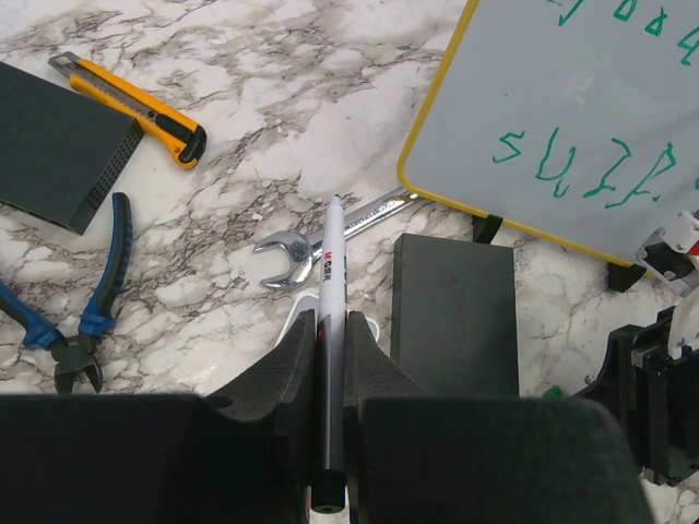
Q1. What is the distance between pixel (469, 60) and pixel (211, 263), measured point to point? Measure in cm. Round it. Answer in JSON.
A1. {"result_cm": 24}

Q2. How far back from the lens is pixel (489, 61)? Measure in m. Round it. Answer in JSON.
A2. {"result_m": 0.28}

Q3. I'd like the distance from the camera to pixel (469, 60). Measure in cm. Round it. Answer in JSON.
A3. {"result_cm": 28}

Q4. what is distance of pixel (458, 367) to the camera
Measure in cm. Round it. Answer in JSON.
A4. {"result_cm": 33}

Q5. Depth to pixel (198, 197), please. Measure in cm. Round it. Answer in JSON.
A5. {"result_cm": 35}

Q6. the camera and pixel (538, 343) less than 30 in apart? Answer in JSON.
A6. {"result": true}

